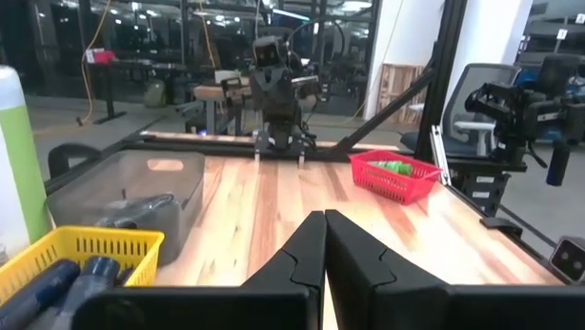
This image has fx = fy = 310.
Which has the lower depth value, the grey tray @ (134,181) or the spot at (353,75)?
the grey tray @ (134,181)

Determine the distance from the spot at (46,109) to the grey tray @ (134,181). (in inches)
approximately 182.9 inches

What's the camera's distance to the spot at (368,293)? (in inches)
approximately 2.4 inches

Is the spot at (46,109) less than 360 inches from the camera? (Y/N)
Y

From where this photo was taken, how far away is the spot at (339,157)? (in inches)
approximately 30.4 inches

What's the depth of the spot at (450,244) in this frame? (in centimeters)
approximately 45.2 centimeters

